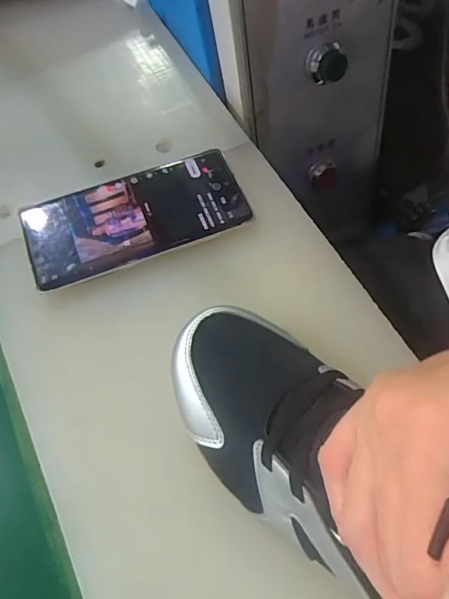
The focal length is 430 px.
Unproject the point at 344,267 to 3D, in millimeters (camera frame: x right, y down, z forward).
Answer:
(85, -23, 307)

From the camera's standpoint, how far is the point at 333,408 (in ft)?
0.652

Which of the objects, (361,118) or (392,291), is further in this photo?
(361,118)

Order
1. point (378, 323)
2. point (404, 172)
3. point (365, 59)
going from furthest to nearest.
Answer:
point (404, 172) > point (365, 59) > point (378, 323)

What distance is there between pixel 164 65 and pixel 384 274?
11.02 inches

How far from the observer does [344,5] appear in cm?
36.3

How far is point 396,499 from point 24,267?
268mm

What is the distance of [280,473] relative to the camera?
0.201 m

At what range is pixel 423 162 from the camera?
50.6 cm

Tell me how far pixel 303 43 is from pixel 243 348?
0.289 m

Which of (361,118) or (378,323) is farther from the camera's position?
(361,118)

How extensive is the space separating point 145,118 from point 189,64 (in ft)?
0.273

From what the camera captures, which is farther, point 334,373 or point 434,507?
point 334,373

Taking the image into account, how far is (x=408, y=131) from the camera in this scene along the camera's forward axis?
1.592 feet

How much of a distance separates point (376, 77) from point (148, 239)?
28.8 centimetres

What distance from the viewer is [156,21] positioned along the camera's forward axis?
1.405 feet

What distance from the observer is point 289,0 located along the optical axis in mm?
340

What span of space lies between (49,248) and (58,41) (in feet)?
0.834

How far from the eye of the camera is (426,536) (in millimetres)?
115

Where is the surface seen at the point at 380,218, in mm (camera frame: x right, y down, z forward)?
(197, -103, 545)

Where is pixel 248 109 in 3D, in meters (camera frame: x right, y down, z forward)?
(0.022, -0.172, 0.389)

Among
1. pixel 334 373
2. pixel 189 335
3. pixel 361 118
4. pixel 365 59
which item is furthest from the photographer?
pixel 361 118

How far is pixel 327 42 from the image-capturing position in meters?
0.379
